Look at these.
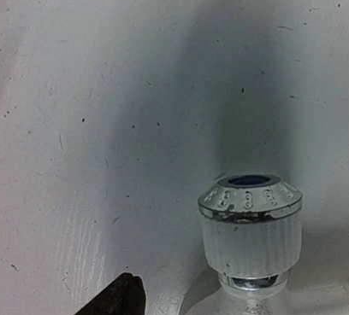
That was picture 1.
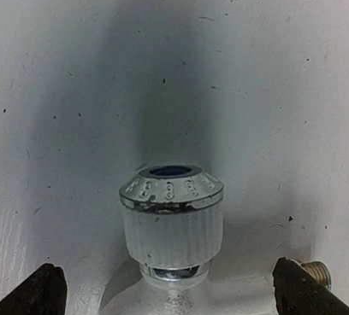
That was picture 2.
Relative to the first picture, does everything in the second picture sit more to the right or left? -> left
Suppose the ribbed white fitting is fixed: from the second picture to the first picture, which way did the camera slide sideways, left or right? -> left
